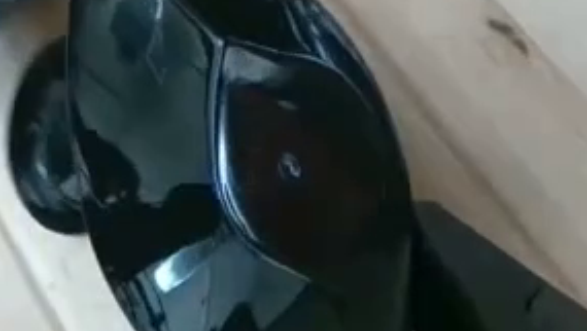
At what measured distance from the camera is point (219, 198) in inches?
4.37

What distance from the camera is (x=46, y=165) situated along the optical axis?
0.183m

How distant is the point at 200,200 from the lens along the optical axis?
0.115 metres

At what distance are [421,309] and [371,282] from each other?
0.058 ft

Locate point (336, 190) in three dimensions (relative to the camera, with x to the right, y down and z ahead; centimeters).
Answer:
(0.7, 0.4, 10.8)

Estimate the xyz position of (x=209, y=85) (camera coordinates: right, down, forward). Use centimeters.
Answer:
(-1.3, -1.3, 10.8)

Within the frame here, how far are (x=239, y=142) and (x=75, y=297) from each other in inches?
4.36

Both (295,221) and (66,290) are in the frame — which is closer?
(295,221)

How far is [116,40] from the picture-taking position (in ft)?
0.394

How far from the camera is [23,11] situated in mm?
198

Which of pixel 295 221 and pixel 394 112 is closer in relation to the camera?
pixel 295 221

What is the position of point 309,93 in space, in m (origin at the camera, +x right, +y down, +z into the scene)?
(0.003, -0.012, 0.107)

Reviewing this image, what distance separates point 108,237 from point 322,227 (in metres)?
0.048

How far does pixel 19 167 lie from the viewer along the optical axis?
7.40 inches

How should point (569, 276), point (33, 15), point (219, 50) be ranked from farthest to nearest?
point (33, 15) > point (569, 276) > point (219, 50)

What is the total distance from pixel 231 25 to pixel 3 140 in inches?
4.87

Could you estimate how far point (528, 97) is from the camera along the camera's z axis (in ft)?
0.453

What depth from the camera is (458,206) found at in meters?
0.147

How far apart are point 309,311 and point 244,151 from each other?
43mm

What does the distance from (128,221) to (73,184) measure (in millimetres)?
59

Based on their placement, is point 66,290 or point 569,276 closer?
point 569,276

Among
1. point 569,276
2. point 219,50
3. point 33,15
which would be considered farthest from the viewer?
point 33,15

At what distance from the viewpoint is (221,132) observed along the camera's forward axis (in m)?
0.108
